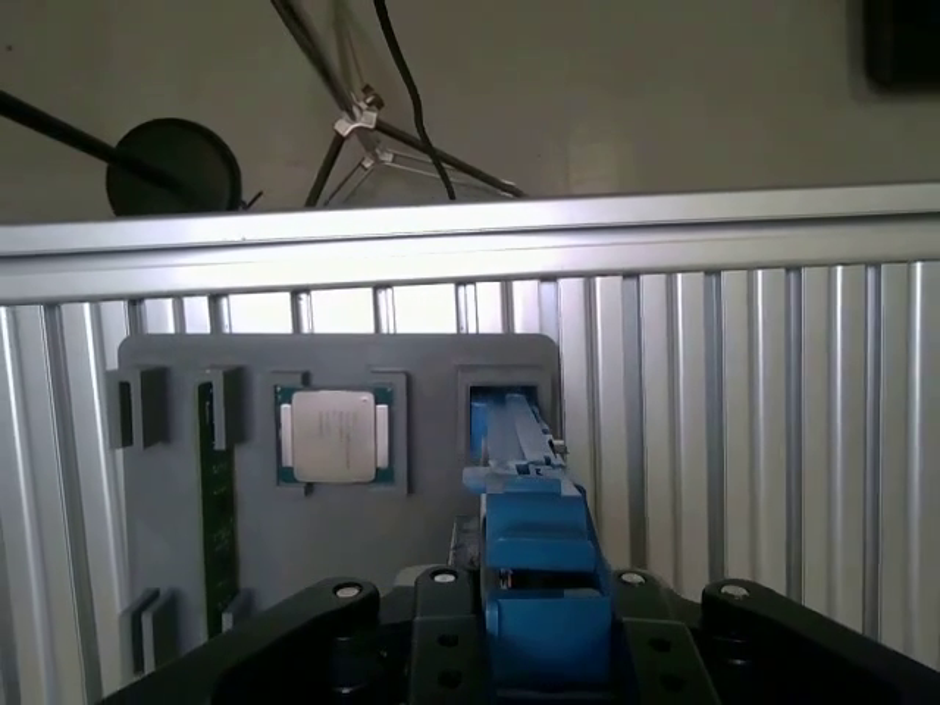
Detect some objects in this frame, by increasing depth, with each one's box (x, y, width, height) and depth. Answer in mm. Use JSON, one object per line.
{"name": "green memory module", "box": [197, 383, 42, 254], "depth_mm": 257}
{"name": "gray plastic tray", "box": [109, 335, 451, 336], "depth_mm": 272}
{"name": "metal tripod stand", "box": [272, 0, 254, 209], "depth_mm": 710}
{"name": "black round base", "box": [106, 118, 136, 99], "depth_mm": 1006}

